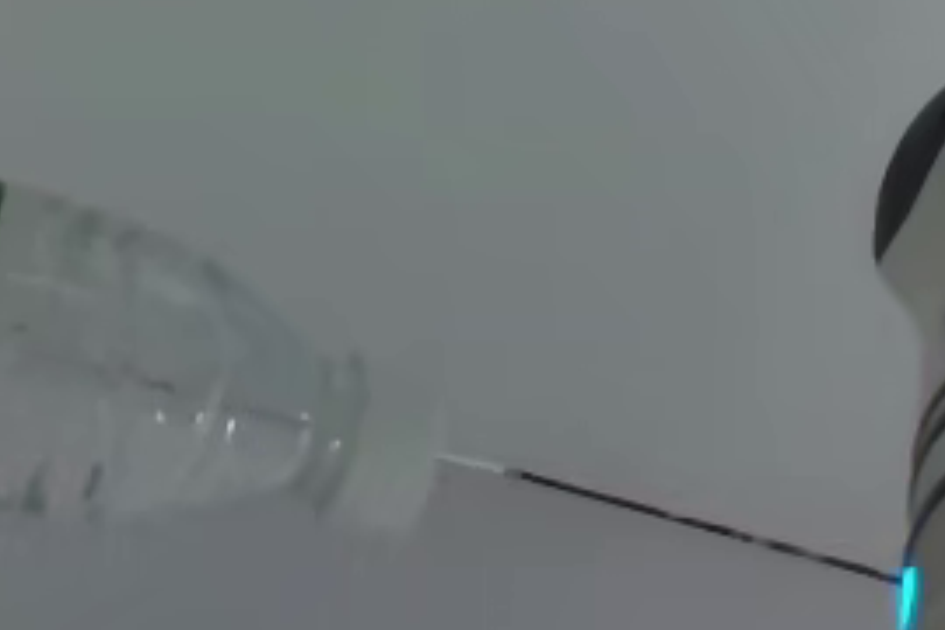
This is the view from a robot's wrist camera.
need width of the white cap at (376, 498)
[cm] About 2 cm.
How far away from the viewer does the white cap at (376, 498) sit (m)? The white cap at (376, 498) sits about 0.41 m away.
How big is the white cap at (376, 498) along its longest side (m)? Probably 0.03 m.
